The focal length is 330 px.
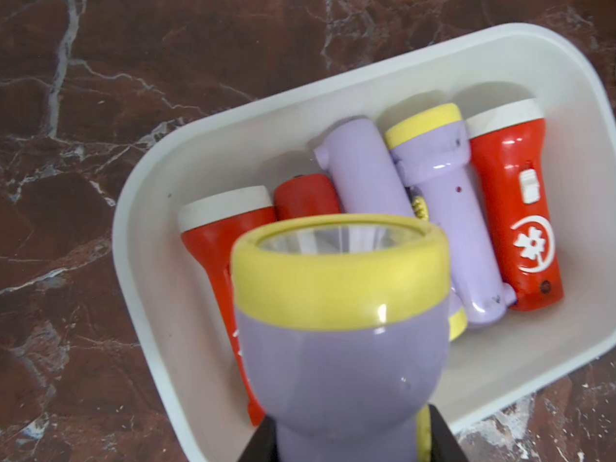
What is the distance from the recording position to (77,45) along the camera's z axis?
212mm

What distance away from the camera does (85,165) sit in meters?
0.210

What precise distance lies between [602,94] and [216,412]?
0.803ft

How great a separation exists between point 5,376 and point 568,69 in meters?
0.344

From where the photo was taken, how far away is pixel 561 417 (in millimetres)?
210

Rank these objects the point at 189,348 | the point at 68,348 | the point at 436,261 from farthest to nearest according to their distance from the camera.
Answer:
the point at 68,348 → the point at 189,348 → the point at 436,261

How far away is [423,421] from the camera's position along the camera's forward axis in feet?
0.235

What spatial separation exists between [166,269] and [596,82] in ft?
0.769

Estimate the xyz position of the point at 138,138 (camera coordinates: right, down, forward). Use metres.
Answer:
(-0.098, -0.051, 0.211)

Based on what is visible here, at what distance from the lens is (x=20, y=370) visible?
8.11 inches

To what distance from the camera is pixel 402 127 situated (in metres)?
0.174

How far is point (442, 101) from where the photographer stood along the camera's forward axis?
192 millimetres

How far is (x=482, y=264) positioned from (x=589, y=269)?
68 mm

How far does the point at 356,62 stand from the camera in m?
0.214

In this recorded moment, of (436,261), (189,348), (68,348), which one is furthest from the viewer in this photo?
(68,348)

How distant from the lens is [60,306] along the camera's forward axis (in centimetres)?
20.7

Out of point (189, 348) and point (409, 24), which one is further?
point (409, 24)

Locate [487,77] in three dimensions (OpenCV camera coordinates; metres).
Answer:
(0.104, -0.083, 0.177)

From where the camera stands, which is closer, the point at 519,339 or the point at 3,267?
the point at 519,339

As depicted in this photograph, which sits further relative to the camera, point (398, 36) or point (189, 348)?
point (398, 36)

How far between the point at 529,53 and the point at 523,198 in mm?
73

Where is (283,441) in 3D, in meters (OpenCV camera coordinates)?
(-0.005, 0.041, 0.069)

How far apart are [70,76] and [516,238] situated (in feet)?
0.900
